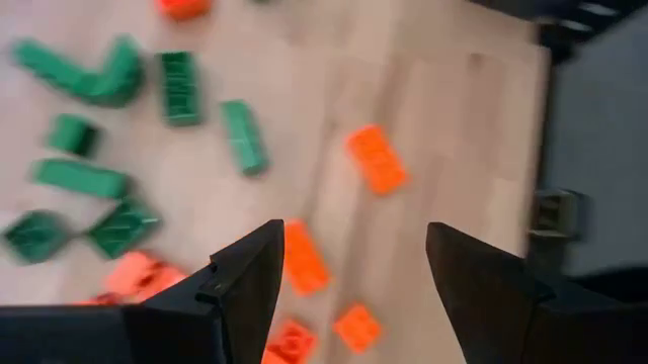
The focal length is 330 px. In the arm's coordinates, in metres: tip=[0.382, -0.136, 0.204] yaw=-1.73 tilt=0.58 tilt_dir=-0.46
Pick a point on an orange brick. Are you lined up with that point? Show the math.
Orange brick: at (372, 152)
Where the gripper would land: (298, 248)
Gap right in the image ≈ 0.070 m
Gap up in the image ≈ 0.092 m
Image right, in the arm's axes = (cos(yaw), sin(yaw)) = (cos(-1.73), sin(-1.73)) = (-0.159, -0.987)
Image up, in the arm's axes = (-sin(yaw), cos(yaw)) = (0.987, -0.159)
Move = gap right × image right + gap up × image up = 0.070 × (-0.159, -0.987) + 0.092 × (0.987, -0.159) = (0.080, -0.084) m
Target = tip + move = (0.382, -0.136) + (0.080, -0.084) = (0.462, -0.220) m
Length of the move = √(0.080² + (-0.084)²) = 0.116 m
Lined up (within 0.02 m)? 0.116 ≥ 0.02, so no
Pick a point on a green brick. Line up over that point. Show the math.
Green brick: at (66, 173)
Where the gripper would land: (298, 248)
Gap right in the image ≈ -0.191 m
Gap up in the image ≈ 0.060 m
Image right, in the arm's axes = (cos(yaw), sin(yaw)) = (cos(-1.73), sin(-1.73)) = (-0.159, -0.987)
Image up, in the arm's axes = (-sin(yaw), cos(yaw)) = (0.987, -0.159)
Move = gap right × image right + gap up × image up = -0.191 × (-0.159, -0.987) + 0.060 × (0.987, -0.159) = (0.090, 0.179) m
Target = tip + move = (0.382, -0.136) + (0.090, 0.179) = (0.472, 0.043) m
Length of the move = √(0.090² + 0.179²) = 0.200 m
Already lined up (within 0.02 m)? 0.200 ≥ 0.02, so no
